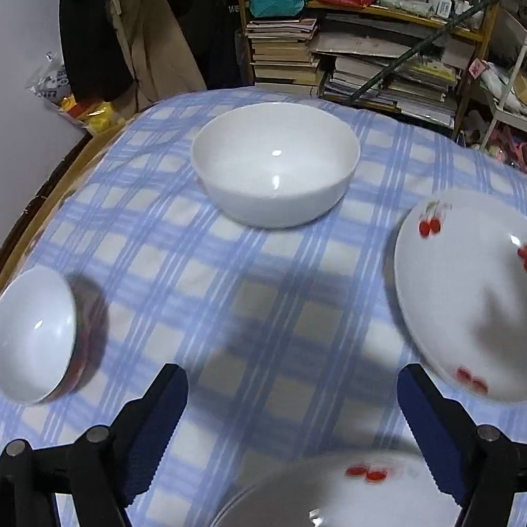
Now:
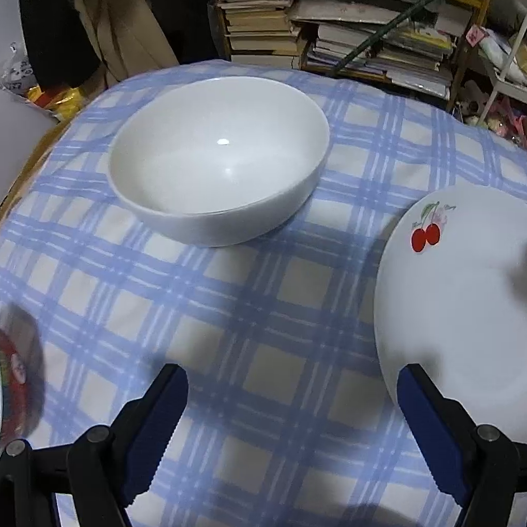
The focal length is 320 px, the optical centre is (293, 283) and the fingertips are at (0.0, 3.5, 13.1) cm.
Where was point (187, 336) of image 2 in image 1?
[248, 296]
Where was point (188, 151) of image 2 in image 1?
[245, 158]
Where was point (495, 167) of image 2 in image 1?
[486, 179]
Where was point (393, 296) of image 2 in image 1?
[407, 266]
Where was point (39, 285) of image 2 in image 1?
[106, 257]
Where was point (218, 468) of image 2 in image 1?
[268, 402]
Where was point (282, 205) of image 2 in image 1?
[322, 199]
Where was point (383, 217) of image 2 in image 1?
[397, 214]
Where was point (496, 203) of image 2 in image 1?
[485, 204]
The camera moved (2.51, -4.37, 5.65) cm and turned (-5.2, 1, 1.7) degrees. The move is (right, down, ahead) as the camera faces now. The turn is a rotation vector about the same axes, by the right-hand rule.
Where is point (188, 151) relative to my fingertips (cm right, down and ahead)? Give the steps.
In image 1: (245, 158)
Lens distortion: too large to triangulate
Depth ≈ 21.3 cm
Right of the camera ≈ -7.8 cm
Down from the camera ≈ -9.7 cm
From the fingertips = (right, down, depth) - fingertips = (-7.8, -9.7, 21.3) - (0.0, 3.5, 13.1) = (-7.8, -13.2, 8.2) cm
Would the fingertips close on that exact spot? no
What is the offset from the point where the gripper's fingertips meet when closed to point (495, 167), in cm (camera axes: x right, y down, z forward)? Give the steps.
In image 1: (486, 179)
Lens distortion: significant, but it mostly cancels in the depth
Corrected for the turn = (486, 179) rotated by (5.2, -1, -1.7) degrees = (481, 141)
Shift in y = 141 - 167 = -26 px
Pixels from centre = 141 - 283 = -142 px
Depth = (focal length * move down - pixels from centre * move ahead) / shift = (320 * (-4.37) - (-142) * 5.65) / (-26) = (-1398.4 - (-802.3)) / (-26) = -596.1 / (-26) = 22.9 cm
Right of the camera ≈ 17.9 cm
Down from the camera ≈ -10.4 cm
From the fingertips = (right, down, depth) - fingertips = (17.9, -10.4, 22.9) - (0.0, 3.5, 13.1) = (17.9, -13.9, 9.8) cm
Would the fingertips close on that exact spot? no
